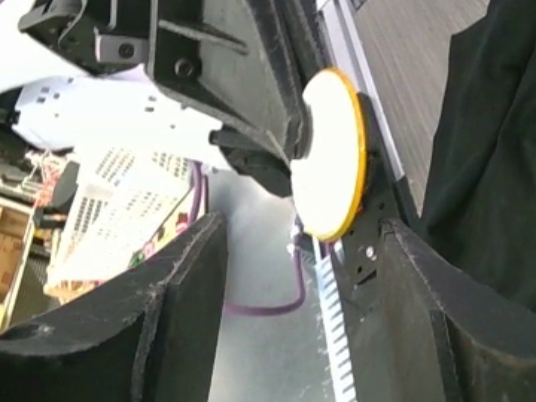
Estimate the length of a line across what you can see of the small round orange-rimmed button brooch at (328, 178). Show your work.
Physical size ≈ 4.2 cm
Endpoints: (328, 69), (328, 241)
Size in pixels = 241 - 69 = 172 px
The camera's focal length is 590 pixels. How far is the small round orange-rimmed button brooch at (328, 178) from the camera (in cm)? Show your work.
Distance from the camera = focal length * physical size / size in pixels = 590 * 4.2 / 172 = 14.4 cm
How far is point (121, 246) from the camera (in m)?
0.912
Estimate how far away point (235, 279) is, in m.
0.672
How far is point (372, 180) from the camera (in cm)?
51.3
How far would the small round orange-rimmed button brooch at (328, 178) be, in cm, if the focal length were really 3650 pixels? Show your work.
Distance from the camera = focal length * physical size / size in pixels = 3650 * 4.2 / 172 = 89.1 cm
